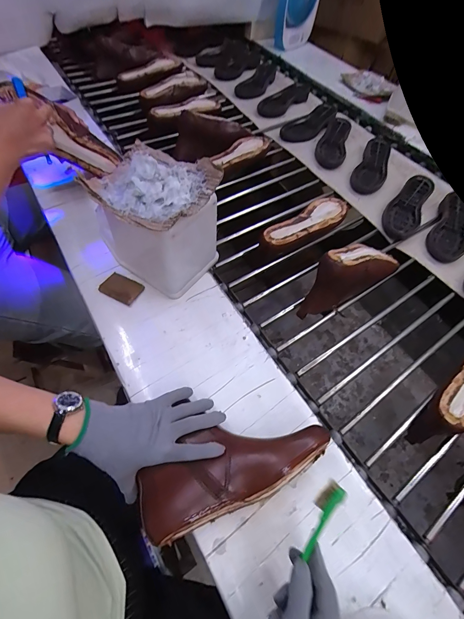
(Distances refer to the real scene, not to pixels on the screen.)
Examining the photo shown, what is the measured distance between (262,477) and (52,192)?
0.767 meters

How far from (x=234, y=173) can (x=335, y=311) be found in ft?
1.563

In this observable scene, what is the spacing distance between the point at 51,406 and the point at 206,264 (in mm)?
364

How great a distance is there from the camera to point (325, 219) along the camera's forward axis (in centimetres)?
69.0

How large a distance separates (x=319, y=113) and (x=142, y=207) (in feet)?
3.102

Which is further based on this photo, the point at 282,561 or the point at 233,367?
the point at 233,367

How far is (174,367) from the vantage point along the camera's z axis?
0.499 m

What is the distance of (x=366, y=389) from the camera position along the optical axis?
71.7 centimetres

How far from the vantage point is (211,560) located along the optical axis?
0.375 m

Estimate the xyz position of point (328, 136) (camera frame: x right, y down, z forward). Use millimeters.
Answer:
(319, -572, 992)

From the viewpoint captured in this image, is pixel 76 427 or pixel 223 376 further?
pixel 223 376

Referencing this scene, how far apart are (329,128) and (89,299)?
0.951 m

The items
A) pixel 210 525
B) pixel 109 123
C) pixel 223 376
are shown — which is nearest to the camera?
pixel 210 525

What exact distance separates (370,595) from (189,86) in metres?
1.331

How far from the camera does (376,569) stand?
38.1 centimetres

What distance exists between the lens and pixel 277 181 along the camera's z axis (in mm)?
868

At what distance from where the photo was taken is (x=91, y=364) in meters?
1.206

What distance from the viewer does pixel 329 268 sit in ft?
1.862

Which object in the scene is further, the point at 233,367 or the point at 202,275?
the point at 202,275

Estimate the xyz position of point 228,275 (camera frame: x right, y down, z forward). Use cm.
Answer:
(-0.8, -8.2, 72.0)

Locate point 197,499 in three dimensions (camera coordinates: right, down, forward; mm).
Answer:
(-42, 232, 367)

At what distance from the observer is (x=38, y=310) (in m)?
0.653

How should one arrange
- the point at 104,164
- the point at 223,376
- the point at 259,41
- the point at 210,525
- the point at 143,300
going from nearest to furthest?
1. the point at 210,525
2. the point at 223,376
3. the point at 143,300
4. the point at 104,164
5. the point at 259,41
